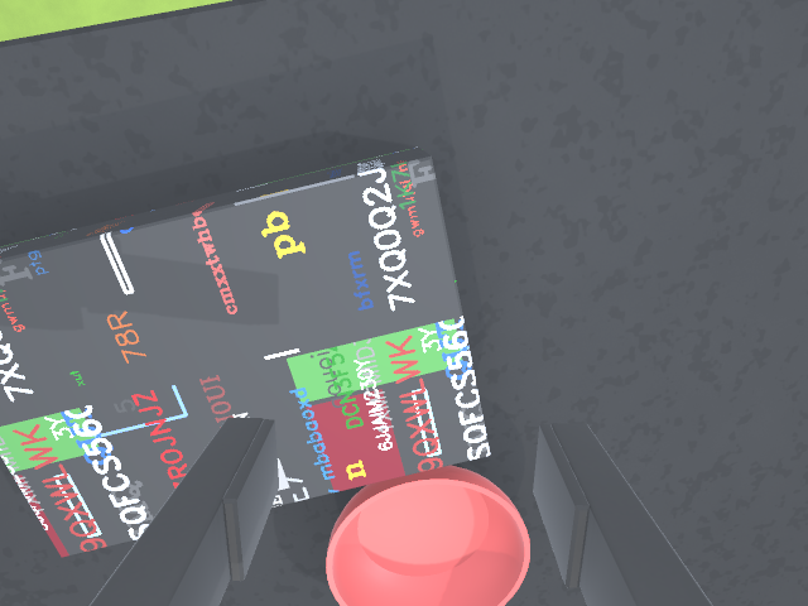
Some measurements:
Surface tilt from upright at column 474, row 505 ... 90°
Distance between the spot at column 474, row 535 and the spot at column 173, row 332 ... 15.6 centimetres
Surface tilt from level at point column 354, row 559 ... 48°
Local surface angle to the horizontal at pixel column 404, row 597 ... 55°
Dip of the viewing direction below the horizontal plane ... 69°
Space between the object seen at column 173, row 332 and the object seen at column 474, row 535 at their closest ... 1.0 centimetres
